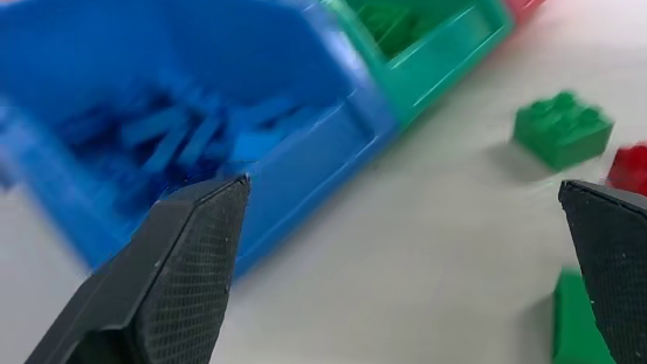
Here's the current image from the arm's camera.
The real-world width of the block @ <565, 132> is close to 4.1 cm.
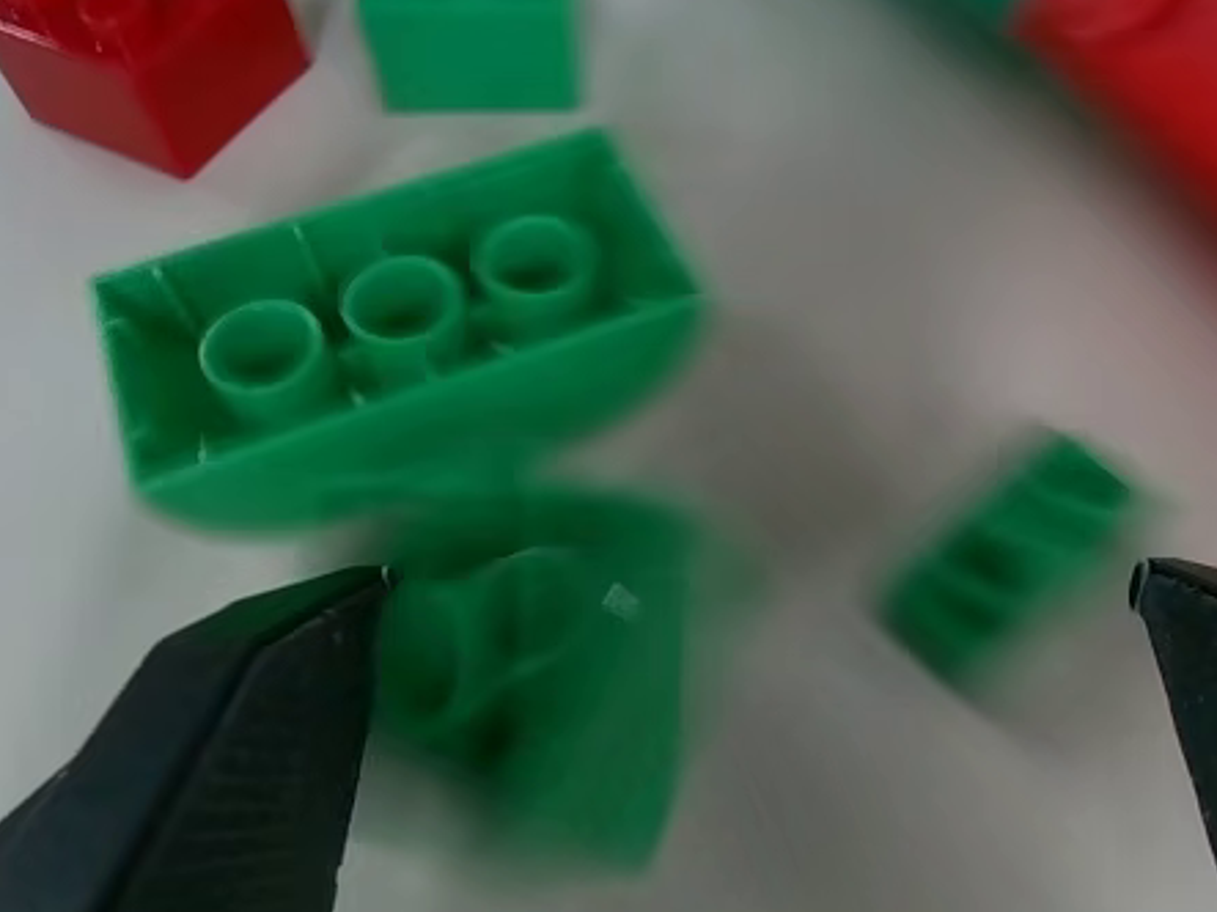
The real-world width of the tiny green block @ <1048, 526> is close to 1.4 cm.
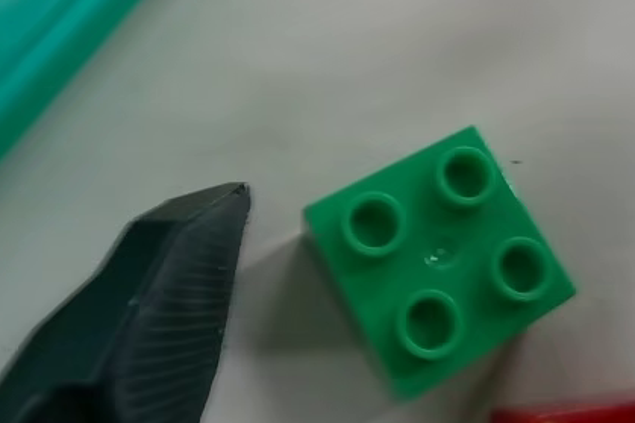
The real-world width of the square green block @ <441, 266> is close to 3.3 cm.
